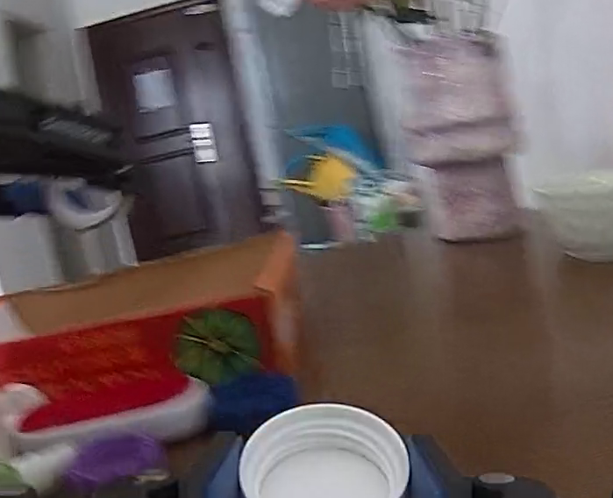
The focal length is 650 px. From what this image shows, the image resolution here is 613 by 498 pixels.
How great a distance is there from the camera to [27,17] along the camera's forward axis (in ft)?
12.437

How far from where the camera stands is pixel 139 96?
4.814 meters

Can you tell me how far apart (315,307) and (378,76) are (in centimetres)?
245.7

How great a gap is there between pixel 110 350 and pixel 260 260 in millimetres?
240

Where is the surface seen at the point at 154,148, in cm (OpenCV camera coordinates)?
(-115.9, -77.5, 488.1)

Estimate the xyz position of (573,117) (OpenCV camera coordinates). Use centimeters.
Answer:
(37.6, -19.1, 86.1)

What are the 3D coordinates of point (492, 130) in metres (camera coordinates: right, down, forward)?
(0.206, -0.134, 0.701)

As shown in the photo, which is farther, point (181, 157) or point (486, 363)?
point (181, 157)

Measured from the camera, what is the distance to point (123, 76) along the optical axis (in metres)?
4.789

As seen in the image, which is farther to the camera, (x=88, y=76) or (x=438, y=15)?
(x=88, y=76)

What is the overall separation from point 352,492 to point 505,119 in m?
0.652

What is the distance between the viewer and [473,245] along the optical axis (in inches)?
28.11

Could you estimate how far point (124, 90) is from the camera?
4807 millimetres

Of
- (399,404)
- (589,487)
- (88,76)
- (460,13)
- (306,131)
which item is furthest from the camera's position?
(88,76)

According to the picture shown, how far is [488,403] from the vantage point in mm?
333

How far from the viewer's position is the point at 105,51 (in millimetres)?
4747

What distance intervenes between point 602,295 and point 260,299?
261 millimetres

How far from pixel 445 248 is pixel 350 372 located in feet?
1.115

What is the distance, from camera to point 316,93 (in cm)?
319.8

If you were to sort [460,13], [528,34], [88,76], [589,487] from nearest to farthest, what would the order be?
1. [589,487]
2. [460,13]
3. [528,34]
4. [88,76]

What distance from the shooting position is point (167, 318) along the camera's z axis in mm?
406

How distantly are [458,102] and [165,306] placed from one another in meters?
0.381

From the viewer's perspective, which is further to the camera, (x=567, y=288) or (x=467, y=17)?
(x=467, y=17)
